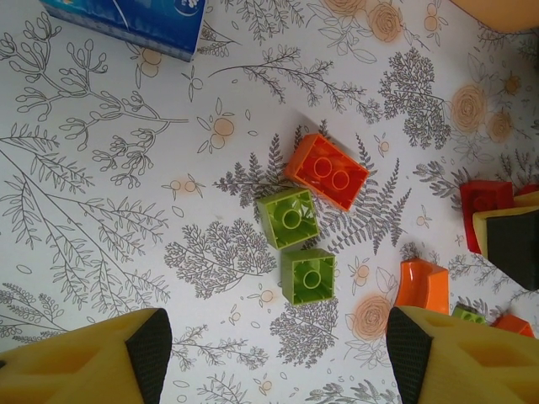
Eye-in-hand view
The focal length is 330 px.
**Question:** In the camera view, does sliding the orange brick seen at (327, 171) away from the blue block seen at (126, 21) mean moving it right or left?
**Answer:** right

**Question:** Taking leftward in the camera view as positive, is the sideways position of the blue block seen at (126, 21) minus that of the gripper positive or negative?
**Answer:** positive

